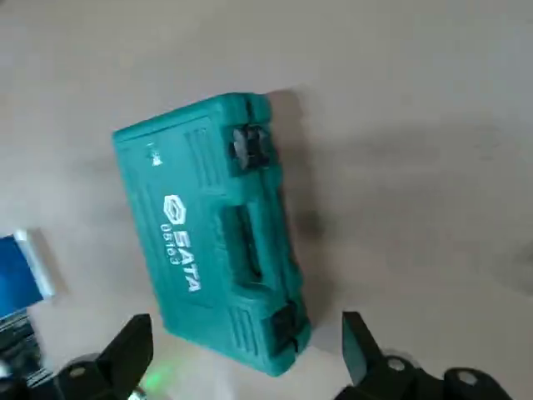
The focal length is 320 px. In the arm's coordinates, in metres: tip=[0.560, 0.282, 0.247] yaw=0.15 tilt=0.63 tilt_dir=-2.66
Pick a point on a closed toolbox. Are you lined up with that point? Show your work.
Closed toolbox: pixel (191, 225)
Where the gripper would land if lowered vertically: (389, 194)
Gap right in the image ≈ -0.221 m
Gap up in the image ≈ -0.058 m
Image right, in the arm's axes = (cos(yaw), sin(yaw)) = (cos(0.15), sin(0.15)) = (0.989, 0.149)
Image up, in the arm's axes = (-sin(yaw), cos(yaw)) = (-0.149, 0.989)
Move = gap right * image right + gap up * image up = -0.221 * (0.989, 0.149) + (-0.058) * (-0.149, 0.989) = (-0.210, -0.090) m
New position = tip + move = (0.560, 0.282) + (-0.210, -0.090) = (0.350, 0.192) m
Length of the move = sqrt((-0.210)^2 + (-0.090)^2) = 0.228 m
Lined up (within 0.02 m)? 0.228 >= 0.02, so no
